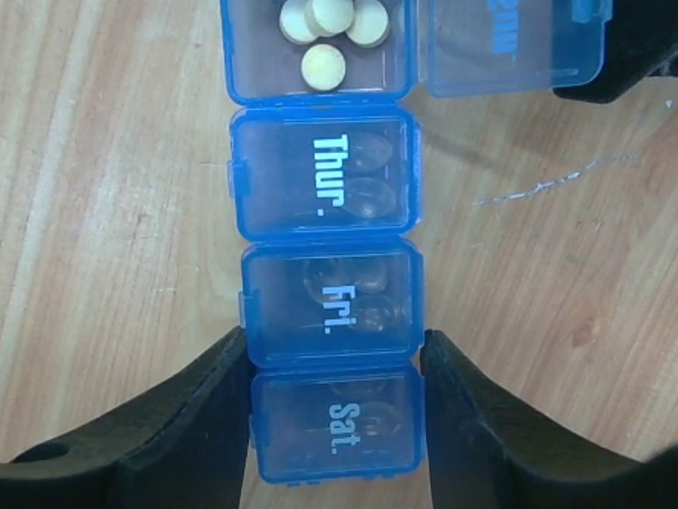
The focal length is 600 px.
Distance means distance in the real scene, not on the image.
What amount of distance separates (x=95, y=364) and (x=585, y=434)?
0.444 ft

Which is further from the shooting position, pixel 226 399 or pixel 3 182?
pixel 3 182

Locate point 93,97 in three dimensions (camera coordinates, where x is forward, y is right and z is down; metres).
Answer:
(0.141, -0.057, -0.037)

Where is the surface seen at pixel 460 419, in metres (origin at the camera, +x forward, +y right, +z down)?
(0.090, 0.019, 0.025)

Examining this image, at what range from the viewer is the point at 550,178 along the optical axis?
15.2 cm

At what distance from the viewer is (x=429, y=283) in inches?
6.09

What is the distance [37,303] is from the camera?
0.490 ft

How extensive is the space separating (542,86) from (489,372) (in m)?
0.081

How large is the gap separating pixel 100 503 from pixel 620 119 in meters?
0.144

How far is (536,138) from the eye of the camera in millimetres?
149

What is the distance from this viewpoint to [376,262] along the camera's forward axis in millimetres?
128

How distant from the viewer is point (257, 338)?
0.130 meters

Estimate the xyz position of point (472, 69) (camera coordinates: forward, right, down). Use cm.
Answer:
(11.7, 2.7, -3.7)

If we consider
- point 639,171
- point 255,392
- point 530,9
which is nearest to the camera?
point 530,9

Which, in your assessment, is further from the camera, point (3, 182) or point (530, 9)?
point (3, 182)

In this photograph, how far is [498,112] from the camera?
148 mm

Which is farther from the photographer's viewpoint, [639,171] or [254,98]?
[639,171]

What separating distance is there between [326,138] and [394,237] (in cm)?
2.5

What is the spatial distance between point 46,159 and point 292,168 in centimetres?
6.3

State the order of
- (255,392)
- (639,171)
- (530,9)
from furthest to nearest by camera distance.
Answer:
(639,171) > (255,392) > (530,9)

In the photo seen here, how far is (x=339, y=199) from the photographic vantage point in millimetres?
125

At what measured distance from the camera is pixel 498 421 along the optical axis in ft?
0.287

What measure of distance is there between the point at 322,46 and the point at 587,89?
54 millimetres
